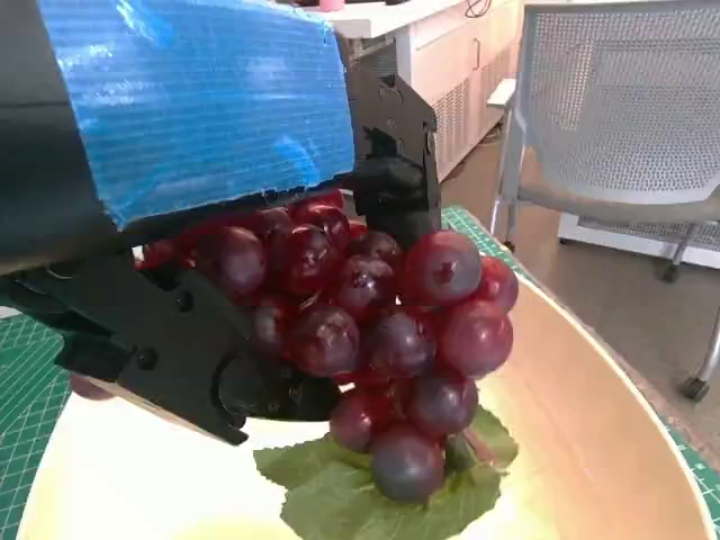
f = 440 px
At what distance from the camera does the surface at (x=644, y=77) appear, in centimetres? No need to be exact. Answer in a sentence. The distance from the camera to the surface at (x=644, y=77) is 84 centimetres.
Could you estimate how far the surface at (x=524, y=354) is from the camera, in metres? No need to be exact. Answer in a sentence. The surface at (x=524, y=354) lies at roughly 0.24 metres from the camera.
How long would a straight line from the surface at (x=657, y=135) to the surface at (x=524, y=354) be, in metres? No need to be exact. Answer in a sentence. A string stretched from the surface at (x=657, y=135) to the surface at (x=524, y=354) would measure 0.88 metres.
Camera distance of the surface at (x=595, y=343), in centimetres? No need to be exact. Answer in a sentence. From the viewpoint of this photo, the surface at (x=595, y=343) is 20 centimetres away.
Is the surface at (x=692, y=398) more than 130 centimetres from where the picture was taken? no
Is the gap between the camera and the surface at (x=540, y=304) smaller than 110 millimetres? no
